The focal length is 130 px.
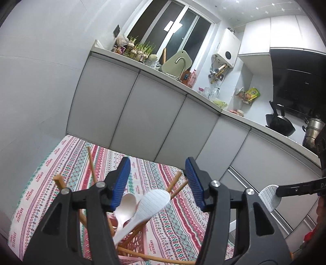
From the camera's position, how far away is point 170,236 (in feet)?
0.765

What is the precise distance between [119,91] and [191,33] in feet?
4.781

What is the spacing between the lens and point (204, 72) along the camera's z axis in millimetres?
1408

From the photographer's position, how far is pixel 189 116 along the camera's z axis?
101.1 cm

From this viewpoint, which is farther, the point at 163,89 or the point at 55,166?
the point at 163,89

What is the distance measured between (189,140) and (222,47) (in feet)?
4.112

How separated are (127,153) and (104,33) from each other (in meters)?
0.977

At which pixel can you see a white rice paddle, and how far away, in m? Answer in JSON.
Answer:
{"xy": [151, 206], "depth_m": 0.098}

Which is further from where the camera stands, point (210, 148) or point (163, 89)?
point (210, 148)

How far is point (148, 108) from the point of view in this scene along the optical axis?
3.003ft

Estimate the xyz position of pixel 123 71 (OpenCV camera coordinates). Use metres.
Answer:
(-0.238, -0.395, 0.773)

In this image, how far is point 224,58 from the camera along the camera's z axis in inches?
48.07

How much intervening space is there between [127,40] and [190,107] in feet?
3.289

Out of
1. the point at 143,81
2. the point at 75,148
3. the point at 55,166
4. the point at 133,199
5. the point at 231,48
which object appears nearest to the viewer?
the point at 133,199

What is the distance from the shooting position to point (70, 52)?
415 millimetres

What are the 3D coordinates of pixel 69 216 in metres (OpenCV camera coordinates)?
(-0.053, 0.053, 0.048)

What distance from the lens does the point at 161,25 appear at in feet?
4.186

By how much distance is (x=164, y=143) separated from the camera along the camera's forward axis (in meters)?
1.039
